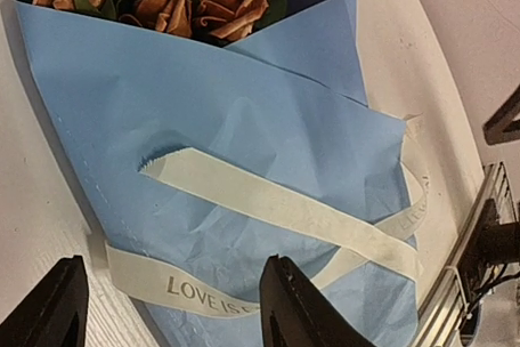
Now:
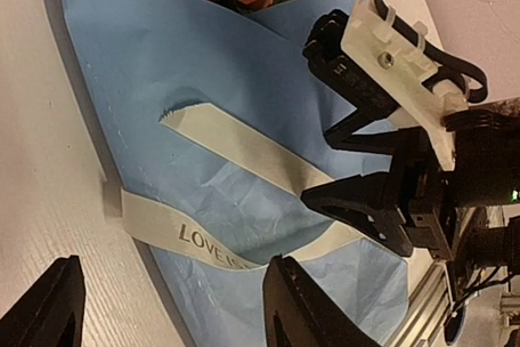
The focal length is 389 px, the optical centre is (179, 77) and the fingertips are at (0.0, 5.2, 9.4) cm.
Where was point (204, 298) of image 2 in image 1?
[201, 344]
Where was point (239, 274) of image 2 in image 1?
[236, 319]
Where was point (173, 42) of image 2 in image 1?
[147, 86]
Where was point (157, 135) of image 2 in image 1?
[138, 186]
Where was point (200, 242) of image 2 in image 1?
[190, 293]
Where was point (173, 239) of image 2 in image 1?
[162, 293]
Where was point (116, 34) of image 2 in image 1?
[86, 83]
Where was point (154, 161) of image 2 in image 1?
[137, 213]
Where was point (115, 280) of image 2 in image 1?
[109, 330]
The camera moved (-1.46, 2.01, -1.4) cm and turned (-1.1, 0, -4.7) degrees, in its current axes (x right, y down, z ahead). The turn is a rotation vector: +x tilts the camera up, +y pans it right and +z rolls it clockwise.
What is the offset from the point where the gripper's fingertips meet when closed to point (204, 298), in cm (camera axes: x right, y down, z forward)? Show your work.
Match in image 1: (201, 344)
Lens distortion: too large to triangulate
Depth: about 20.5 cm
Right of the camera: about 1.5 cm
Down from the camera: about 13.1 cm
Offset = (right, down, depth) - fingertips = (1.5, 13.1, 20.5) - (0.0, 5.2, 9.4) = (1.5, 7.9, 11.1) cm
Would closing now pinch that exact spot? no
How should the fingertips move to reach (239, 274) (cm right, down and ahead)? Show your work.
Match in image 1: (236, 319)
Lens distortion: too large to triangulate
Depth: about 21.6 cm
Right of the camera: about 3.7 cm
Down from the camera: about 12.1 cm
Offset = (right, down, depth) - fingertips = (3.7, 12.1, 21.6) - (0.0, 5.2, 9.4) = (3.7, 6.9, 12.2) cm
Would closing now pinch that exact spot? no
